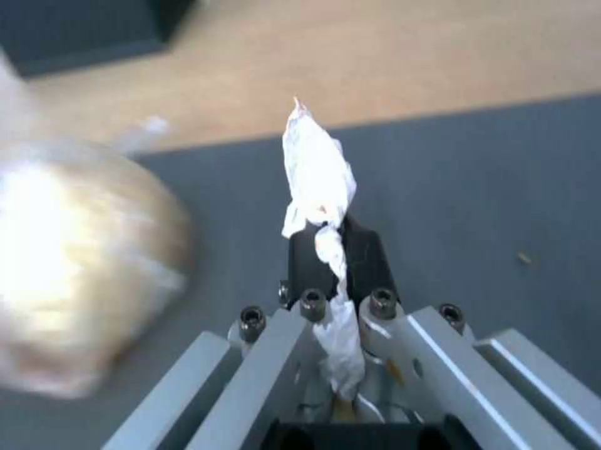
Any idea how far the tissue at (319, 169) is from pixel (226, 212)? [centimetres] 8.4 cm
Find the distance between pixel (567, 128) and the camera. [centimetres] 18.8 cm
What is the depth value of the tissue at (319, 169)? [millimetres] 125 mm
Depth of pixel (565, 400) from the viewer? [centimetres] 6.2 cm
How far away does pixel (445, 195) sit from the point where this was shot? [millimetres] 173 mm
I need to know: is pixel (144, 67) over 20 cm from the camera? yes
